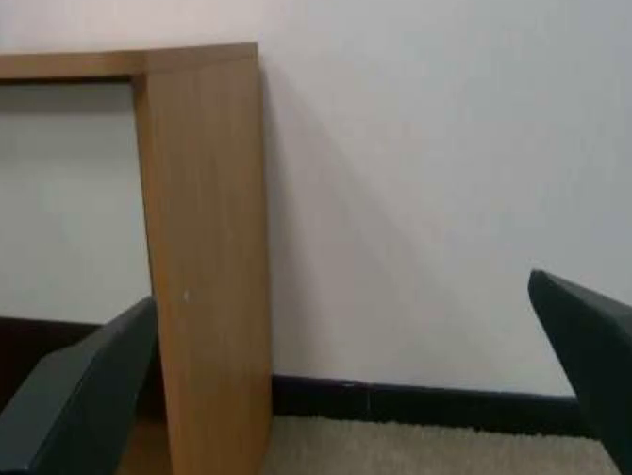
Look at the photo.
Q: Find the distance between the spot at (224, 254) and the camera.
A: 494 millimeters
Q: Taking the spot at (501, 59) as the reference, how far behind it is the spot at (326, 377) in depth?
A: 141 millimeters
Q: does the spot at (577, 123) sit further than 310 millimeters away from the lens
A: yes
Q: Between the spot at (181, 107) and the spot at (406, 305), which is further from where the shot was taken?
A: the spot at (406, 305)
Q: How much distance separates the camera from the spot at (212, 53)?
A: 446 millimeters
